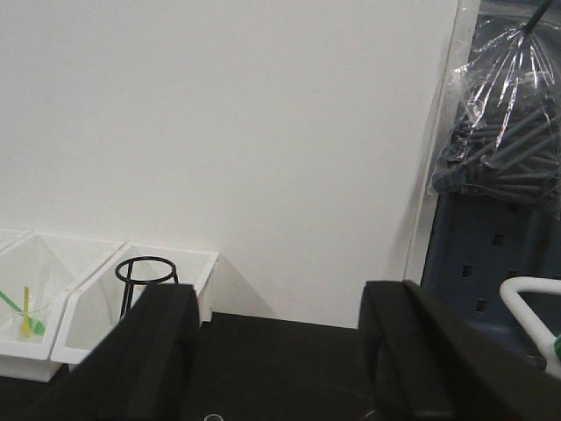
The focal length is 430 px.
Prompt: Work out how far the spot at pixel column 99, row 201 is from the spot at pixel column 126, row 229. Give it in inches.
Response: 2.5 inches

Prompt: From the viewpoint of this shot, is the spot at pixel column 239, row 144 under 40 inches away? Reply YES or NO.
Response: YES

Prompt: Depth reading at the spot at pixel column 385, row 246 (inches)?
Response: 27.9 inches

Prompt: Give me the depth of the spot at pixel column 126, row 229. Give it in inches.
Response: 28.6 inches

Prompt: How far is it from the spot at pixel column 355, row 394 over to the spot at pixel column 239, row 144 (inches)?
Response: 15.7 inches

